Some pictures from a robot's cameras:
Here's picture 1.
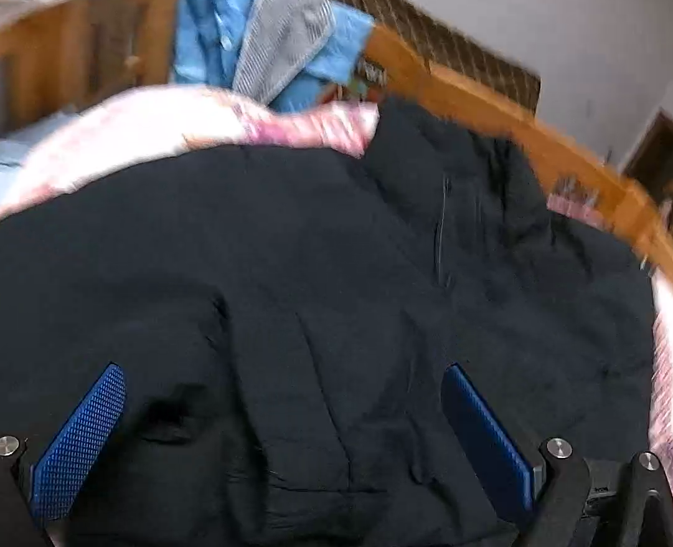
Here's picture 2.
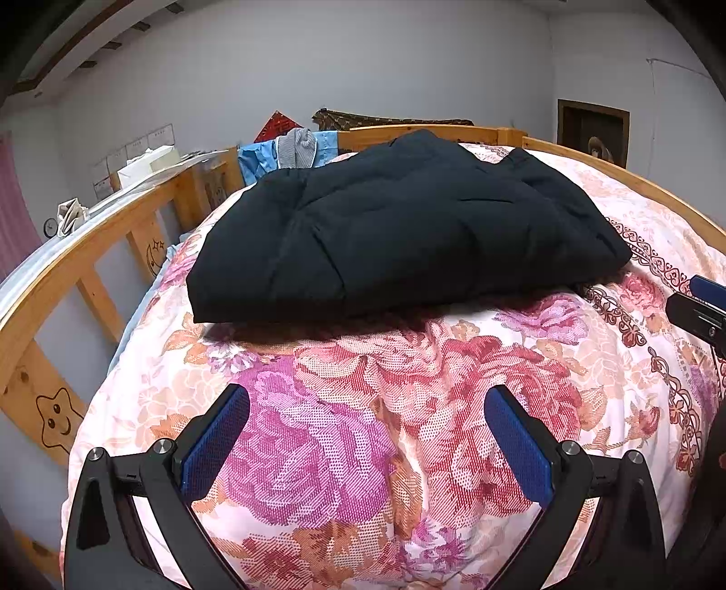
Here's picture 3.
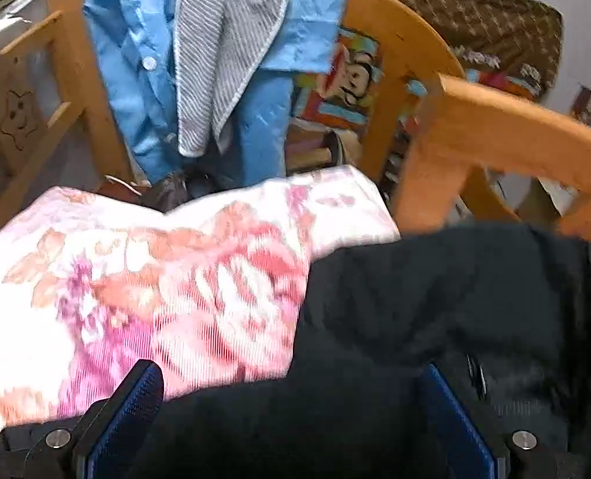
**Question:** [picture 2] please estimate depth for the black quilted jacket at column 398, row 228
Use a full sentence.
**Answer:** The distance from the camera to the black quilted jacket at column 398, row 228 is 21.2 cm.

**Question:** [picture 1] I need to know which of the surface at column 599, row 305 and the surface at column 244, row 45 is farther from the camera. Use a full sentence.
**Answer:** From the camera's viewpoint, the farther of the surface at column 599, row 305 and the surface at column 244, row 45 is the surface at column 244, row 45.

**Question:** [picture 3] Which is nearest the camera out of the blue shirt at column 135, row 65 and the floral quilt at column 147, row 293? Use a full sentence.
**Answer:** In the depth comparison of the blue shirt at column 135, row 65 and the floral quilt at column 147, row 293, the closer one is the floral quilt.

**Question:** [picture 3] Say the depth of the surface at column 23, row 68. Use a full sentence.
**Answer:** In camera coordinates, the surface at column 23, row 68 has a depth of 37.0 cm.

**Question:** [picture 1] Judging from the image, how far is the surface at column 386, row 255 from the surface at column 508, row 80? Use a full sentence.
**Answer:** Between the surface at column 386, row 255 and the surface at column 508, row 80, the distance is 215.6 cm.

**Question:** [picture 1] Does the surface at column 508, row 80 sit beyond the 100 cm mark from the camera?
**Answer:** yes

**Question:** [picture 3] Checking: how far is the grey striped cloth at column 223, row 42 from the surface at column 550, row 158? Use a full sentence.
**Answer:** The 3D distance between the grey striped cloth at column 223, row 42 and the surface at column 550, row 158 comes to 47.0 cm.

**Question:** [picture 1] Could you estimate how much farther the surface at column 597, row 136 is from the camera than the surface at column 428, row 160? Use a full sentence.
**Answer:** From the camera, the surface at column 597, row 136 is more distant than the surface at column 428, row 160 by 180.5 cm.

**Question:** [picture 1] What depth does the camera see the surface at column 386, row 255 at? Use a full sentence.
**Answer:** The surface at column 386, row 255 is at a depth of 26.5 cm.

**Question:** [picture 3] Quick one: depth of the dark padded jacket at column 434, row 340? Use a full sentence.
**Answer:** The dark padded jacket at column 434, row 340 is at a depth of 15.6 cm.

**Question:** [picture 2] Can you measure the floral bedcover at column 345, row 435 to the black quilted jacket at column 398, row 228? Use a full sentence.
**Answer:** In the real scene, the floral bedcover at column 345, row 435 and the black quilted jacket at column 398, row 228 are separated by 15.5 cm, point to point.

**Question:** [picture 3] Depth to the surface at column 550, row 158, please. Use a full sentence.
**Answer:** From the lens, the surface at column 550, row 158 is about 19.3 cm away.

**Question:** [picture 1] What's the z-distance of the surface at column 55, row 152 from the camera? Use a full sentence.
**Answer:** The camera sees the surface at column 55, row 152 at a depth of 29.9 cm.

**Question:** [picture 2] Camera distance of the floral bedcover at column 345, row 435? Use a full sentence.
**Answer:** Seen from the camera, the floral bedcover at column 345, row 435 lies at a depth of 14.7 cm.

